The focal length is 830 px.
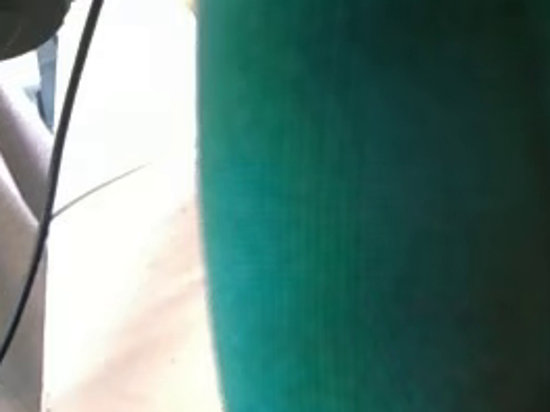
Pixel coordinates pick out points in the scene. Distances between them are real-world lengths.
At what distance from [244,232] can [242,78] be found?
0.033 feet

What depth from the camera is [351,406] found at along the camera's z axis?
57 millimetres

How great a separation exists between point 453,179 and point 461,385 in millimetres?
15

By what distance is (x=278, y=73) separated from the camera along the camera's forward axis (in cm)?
5.1

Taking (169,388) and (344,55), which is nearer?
(344,55)

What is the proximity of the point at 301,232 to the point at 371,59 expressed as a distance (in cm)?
1.2

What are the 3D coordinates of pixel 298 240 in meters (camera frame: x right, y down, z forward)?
(0.002, 0.002, 0.053)

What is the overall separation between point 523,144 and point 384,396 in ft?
0.064

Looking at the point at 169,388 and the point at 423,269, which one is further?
the point at 169,388

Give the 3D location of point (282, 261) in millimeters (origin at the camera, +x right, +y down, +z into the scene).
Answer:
(1, 4, 54)

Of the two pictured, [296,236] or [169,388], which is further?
[169,388]

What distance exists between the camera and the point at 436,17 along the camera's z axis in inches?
1.96

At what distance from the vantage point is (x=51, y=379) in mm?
333

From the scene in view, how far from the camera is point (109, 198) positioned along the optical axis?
16.32 inches

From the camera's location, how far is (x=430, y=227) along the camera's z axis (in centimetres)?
5.3

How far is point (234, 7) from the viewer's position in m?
0.051

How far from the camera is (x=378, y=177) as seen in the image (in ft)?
0.170

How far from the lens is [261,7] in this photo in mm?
50

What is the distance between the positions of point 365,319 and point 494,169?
0.013 m

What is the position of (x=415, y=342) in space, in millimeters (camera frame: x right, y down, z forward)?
(9, 9, 55)
